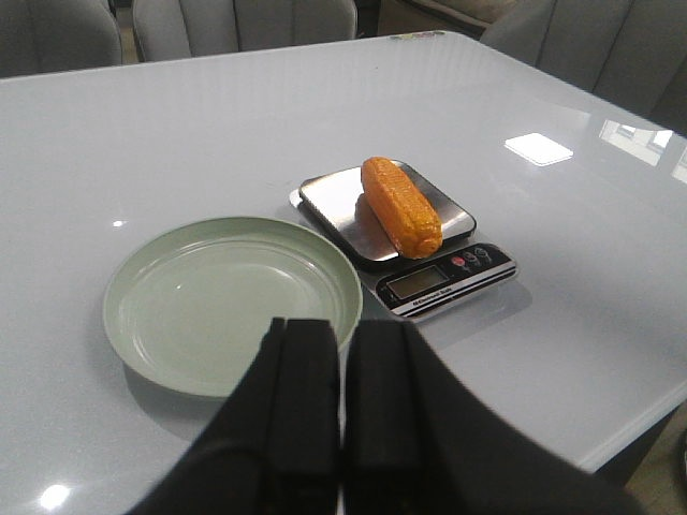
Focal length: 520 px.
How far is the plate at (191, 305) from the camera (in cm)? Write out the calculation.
Real size ~ 19.4 cm
Edge pixels: (115, 348), (340, 253)
Size in the image = sqrt((340 - 115)**2 + (348 - 253)**2) = 244 px
Distance from the camera = focal length * real size / size in the image = 520 * 19.4 / 244 = 41.3 cm
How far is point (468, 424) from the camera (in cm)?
7.6
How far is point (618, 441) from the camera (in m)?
0.380
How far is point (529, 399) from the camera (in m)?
0.401
